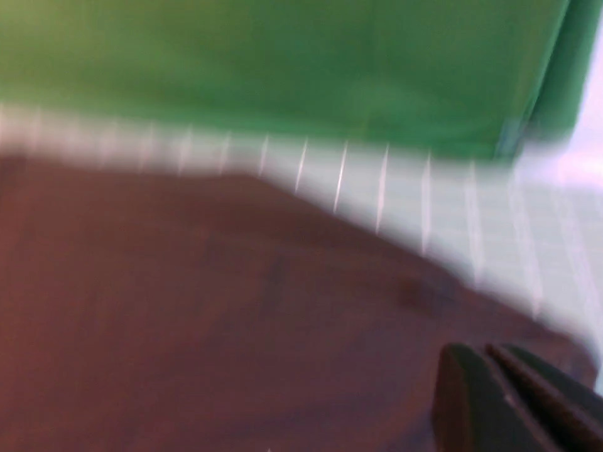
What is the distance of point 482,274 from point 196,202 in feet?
0.928

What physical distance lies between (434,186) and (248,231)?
20.8 centimetres

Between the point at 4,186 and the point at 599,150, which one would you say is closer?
the point at 4,186

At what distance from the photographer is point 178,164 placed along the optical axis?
0.622m

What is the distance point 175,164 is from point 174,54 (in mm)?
133

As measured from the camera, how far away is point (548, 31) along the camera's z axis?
582mm

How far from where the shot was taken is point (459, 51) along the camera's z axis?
61.2 centimetres

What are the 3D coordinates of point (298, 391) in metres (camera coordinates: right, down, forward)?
(-0.003, 0.123, 0.420)

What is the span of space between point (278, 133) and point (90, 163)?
214mm

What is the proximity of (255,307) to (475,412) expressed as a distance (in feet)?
1.296

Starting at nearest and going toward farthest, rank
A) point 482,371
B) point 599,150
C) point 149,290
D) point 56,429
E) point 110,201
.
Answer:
point 482,371, point 56,429, point 149,290, point 110,201, point 599,150

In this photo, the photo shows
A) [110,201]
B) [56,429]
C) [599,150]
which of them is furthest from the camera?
[599,150]

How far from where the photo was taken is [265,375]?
428 millimetres

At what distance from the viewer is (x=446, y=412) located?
9.5cm

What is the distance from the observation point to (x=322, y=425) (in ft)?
1.317

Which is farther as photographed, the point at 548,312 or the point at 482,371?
the point at 548,312

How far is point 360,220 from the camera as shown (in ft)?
1.873

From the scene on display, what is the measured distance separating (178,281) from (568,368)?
0.325 m

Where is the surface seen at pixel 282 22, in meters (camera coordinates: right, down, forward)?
(-0.021, -0.218, 0.615)

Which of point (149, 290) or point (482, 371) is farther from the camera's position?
point (149, 290)

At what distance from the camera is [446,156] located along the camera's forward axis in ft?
2.135

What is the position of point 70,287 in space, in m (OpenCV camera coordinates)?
(-0.200, 0.053, 0.484)

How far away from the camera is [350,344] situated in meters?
0.453
